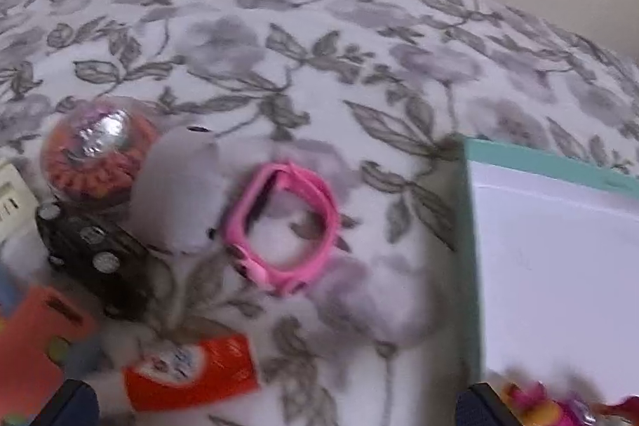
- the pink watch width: 1.9 inches
